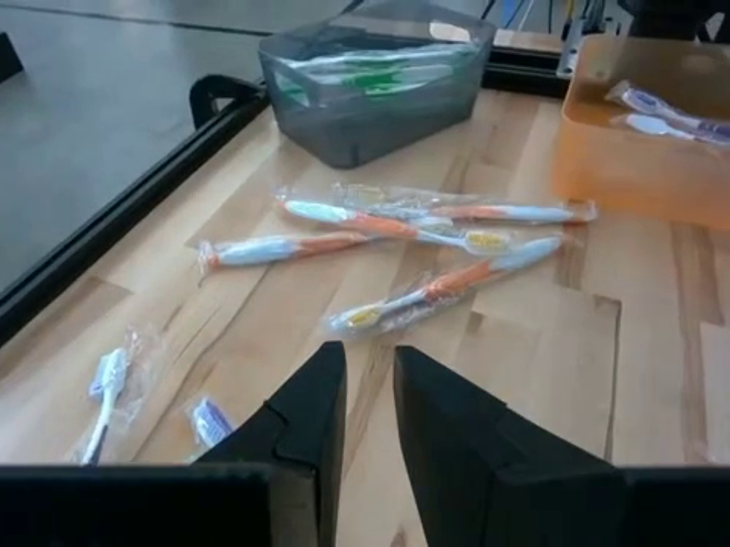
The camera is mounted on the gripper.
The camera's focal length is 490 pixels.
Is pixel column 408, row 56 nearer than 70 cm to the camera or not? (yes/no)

yes

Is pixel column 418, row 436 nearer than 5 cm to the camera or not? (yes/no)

no

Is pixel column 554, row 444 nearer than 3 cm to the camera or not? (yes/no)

no

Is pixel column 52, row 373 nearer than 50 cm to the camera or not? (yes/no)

yes

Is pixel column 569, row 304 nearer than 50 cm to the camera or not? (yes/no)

yes

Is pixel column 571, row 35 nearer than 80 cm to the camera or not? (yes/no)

yes

